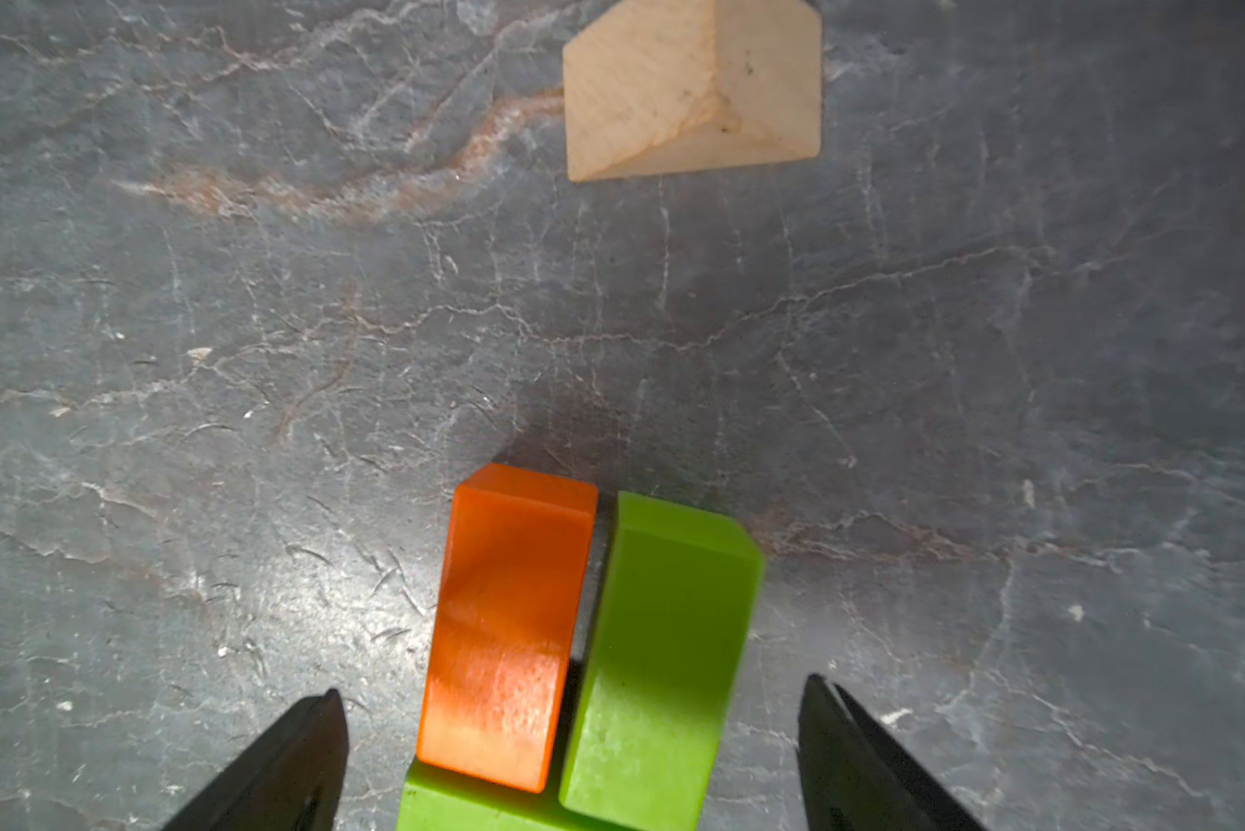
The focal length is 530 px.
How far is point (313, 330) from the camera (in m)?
0.14
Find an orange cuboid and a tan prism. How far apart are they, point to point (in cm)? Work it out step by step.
Orange cuboid: pixel (505, 630), depth: about 10.3 cm
Tan prism: pixel (692, 85), depth: about 10.0 cm
Gap across the image: about 10.3 cm
Depth gap = 10.3 - 10.0 = 0.3 cm
Distance = sqrt(gap across the image^2 + depth gap^2) = sqrt(10.3^2 + 0.3^2) = 10.3 cm
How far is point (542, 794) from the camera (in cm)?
10.9
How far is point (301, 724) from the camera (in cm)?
8.4
